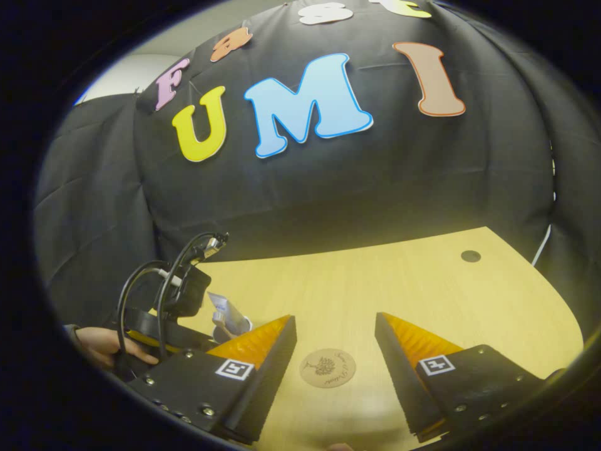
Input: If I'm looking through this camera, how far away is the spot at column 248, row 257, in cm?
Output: 75.4 centimeters.
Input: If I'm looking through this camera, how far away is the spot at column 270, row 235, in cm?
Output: 67.4 centimeters.
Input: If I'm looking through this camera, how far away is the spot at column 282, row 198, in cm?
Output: 60.1 centimeters.
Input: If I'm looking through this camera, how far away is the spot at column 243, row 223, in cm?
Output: 69.6 centimeters.
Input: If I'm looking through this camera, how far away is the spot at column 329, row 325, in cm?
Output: 30.7 centimeters.
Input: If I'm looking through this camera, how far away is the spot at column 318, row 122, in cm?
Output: 46.0 centimeters.
